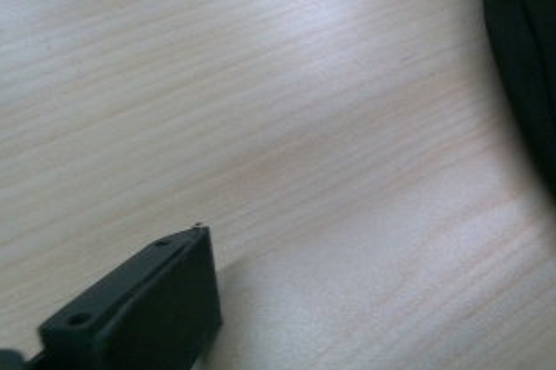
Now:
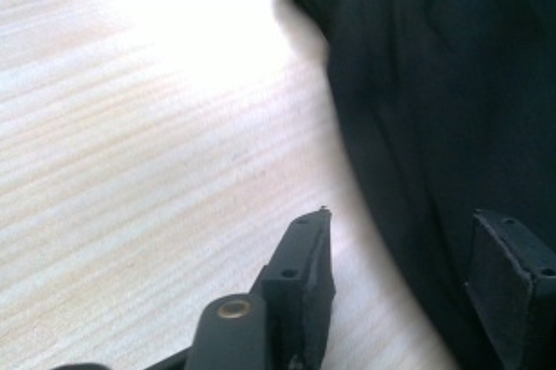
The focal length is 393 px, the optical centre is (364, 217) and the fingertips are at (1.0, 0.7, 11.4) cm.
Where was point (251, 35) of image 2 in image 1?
out of view
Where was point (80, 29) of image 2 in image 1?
out of view
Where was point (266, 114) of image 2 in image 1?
[432, 23]
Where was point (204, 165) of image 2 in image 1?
[375, 64]
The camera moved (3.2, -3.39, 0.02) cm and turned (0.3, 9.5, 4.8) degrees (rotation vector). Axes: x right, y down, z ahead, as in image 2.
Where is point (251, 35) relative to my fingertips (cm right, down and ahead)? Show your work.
In image 1: out of view, so can't triangulate
Depth: about 16.7 cm
Right of the camera = (x - centre x) * depth / focal length = (251 - 364) * 16.7 / 393 = -4.8 cm
Down from the camera = (y - centre y) * depth / focal length = (35 - 217) * 16.7 / 393 = -7.7 cm
Offset = (right, down, depth) - fingertips = (-4.8, -7.7, 16.7) - (1.0, 0.7, 11.4) = (-5.8, -8.4, 5.3) cm
If I closed now, would that point be between the fingertips? no
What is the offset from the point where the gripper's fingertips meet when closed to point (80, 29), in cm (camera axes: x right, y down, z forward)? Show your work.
In image 1: out of view, so can't triangulate
Depth: about 15.6 cm
Right of the camera = (x - centre x) * depth / focal length = (80 - 364) * 15.6 / 393 = -11.3 cm
Down from the camera = (y - centre y) * depth / focal length = (29 - 217) * 15.6 / 393 = -7.5 cm
Offset = (right, down, depth) - fingertips = (-11.3, -7.5, 15.6) - (1.0, 0.7, 11.4) = (-12.3, -8.2, 4.2) cm
If I closed now, would that point be between the fingertips? no
